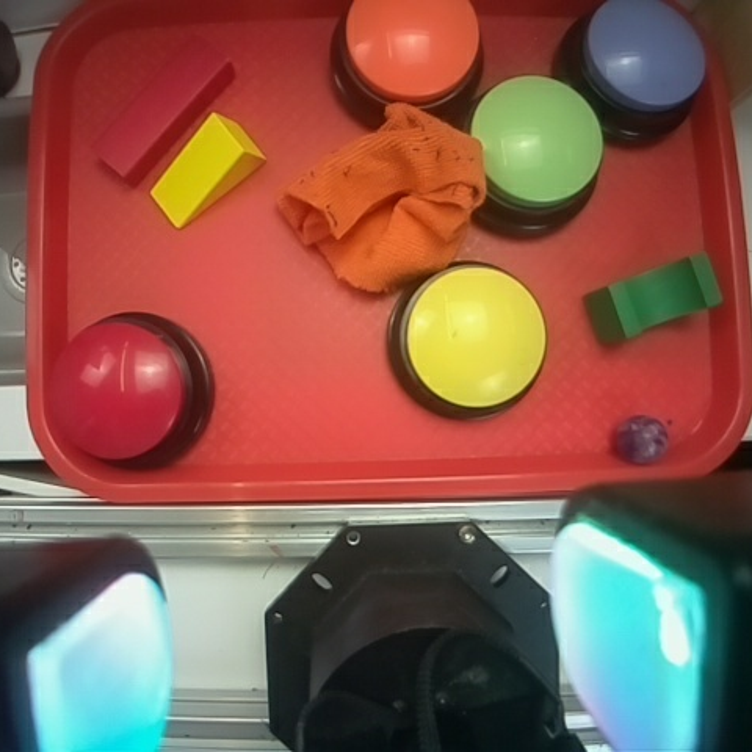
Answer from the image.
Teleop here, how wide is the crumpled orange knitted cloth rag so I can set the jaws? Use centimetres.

approx. 9.7 cm

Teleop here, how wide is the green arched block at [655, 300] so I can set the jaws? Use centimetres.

approx. 3.1 cm

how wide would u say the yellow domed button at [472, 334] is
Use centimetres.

approx. 8.1 cm

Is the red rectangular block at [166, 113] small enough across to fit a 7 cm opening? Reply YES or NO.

YES

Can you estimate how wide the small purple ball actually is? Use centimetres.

approx. 2.8 cm

